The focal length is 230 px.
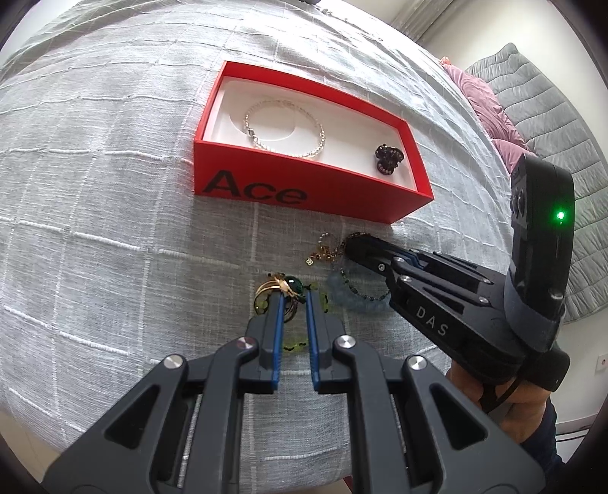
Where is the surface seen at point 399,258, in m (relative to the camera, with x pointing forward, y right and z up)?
(0.142, 0.068, -0.012)

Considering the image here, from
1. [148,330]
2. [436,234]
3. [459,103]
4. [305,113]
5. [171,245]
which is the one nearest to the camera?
[148,330]

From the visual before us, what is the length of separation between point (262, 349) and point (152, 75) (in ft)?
0.896

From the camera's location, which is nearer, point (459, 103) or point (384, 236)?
point (384, 236)

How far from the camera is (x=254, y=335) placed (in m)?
0.086

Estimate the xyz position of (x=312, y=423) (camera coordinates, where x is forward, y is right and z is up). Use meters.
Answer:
(0.128, 0.013, -0.131)

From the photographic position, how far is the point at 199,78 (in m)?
0.189

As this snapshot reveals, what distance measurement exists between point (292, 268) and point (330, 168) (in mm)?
74

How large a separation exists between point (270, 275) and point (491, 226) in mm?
445

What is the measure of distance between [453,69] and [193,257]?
1674 mm

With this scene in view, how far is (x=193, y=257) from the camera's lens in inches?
5.54

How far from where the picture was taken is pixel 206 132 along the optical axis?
0.126 metres

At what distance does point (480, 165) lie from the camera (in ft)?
1.449

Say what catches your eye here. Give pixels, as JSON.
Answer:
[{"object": "silvery bracelet", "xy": [285, 129]}]

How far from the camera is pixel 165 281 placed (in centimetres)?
12.9

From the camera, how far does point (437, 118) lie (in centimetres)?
40.8

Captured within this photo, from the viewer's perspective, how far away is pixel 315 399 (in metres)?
0.135

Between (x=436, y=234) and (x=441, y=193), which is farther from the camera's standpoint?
(x=441, y=193)
